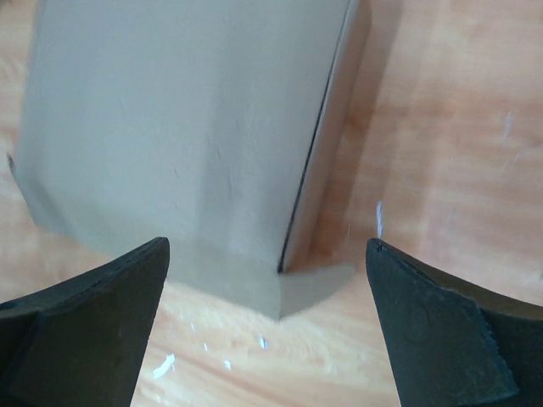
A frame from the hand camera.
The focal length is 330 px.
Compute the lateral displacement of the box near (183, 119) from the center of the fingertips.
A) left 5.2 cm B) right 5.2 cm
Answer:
A)
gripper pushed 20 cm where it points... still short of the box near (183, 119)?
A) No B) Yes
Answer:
A)
